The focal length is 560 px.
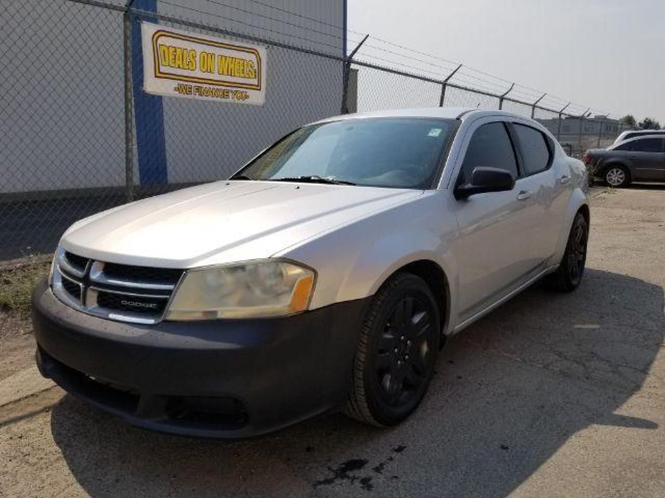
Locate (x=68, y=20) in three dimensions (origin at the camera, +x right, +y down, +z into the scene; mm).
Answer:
(-4234, -3665, 8969)

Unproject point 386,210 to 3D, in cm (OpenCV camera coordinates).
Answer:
(26, -19, 269)

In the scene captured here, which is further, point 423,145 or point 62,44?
point 62,44

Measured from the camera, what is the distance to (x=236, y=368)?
2076 millimetres

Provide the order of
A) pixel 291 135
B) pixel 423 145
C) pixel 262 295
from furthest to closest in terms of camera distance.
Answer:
pixel 291 135 > pixel 423 145 > pixel 262 295

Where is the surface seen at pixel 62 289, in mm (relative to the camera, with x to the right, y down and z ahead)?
(-1267, 192, 2625)

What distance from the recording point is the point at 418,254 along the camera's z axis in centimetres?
272

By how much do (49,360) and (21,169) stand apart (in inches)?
287

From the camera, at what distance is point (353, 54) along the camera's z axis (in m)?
7.46

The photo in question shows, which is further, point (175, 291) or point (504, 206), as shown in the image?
point (504, 206)

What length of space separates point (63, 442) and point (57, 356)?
52 cm

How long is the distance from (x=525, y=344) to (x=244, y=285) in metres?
2.43

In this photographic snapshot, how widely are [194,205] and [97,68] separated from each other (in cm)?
784

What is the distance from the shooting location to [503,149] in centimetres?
393

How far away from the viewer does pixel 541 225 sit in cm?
414

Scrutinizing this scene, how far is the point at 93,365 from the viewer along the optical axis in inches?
88.3

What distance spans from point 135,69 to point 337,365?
8940 mm

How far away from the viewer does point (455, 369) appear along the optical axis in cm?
346

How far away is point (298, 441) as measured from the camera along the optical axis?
267 centimetres

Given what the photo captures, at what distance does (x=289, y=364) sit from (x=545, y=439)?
4.47 ft

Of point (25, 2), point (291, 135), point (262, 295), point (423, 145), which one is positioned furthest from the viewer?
point (25, 2)

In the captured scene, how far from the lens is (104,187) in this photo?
9867 millimetres
